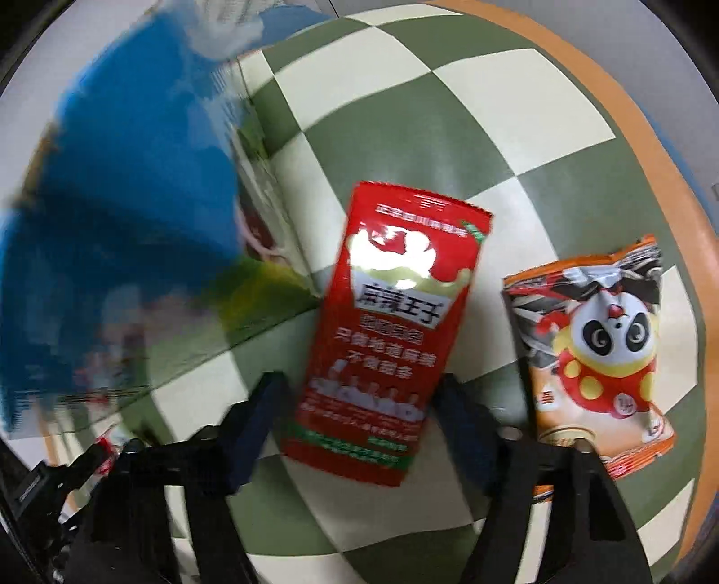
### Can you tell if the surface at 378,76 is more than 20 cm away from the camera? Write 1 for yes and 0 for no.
0

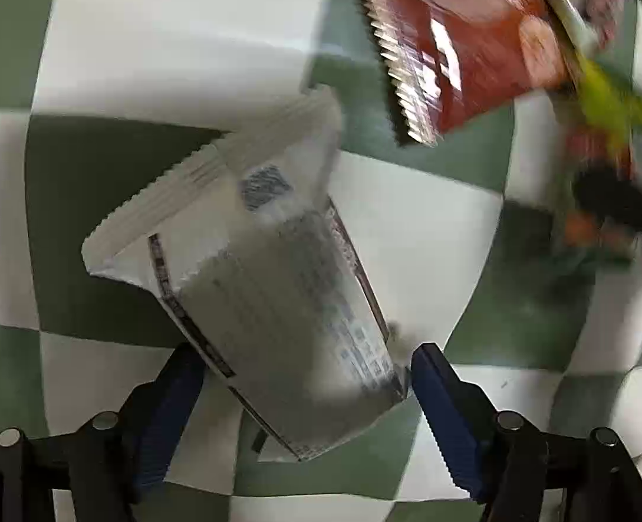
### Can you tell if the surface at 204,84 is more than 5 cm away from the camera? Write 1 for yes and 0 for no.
1

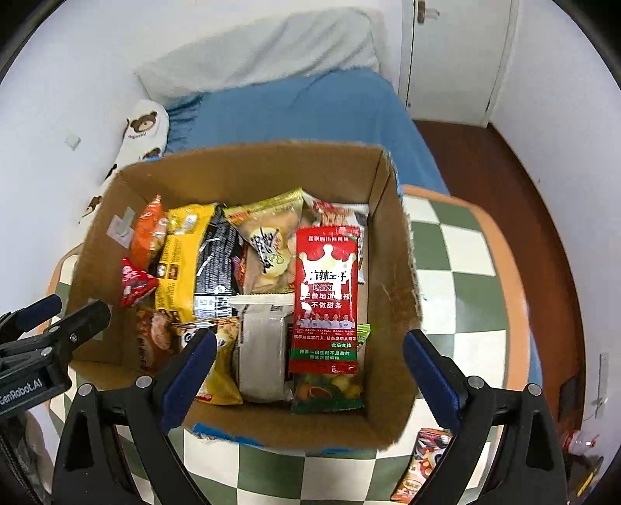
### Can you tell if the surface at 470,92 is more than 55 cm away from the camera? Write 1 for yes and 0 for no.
1

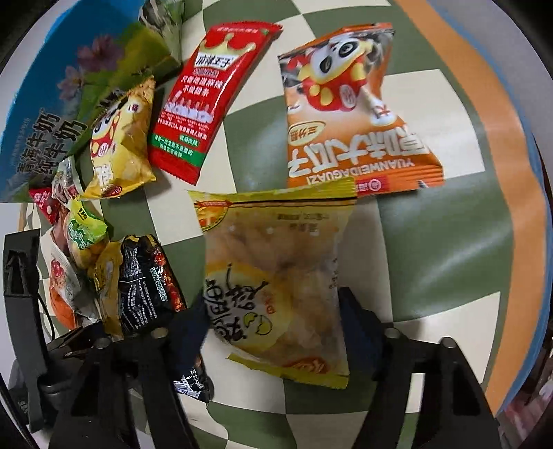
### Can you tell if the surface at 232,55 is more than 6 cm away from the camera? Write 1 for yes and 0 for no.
1

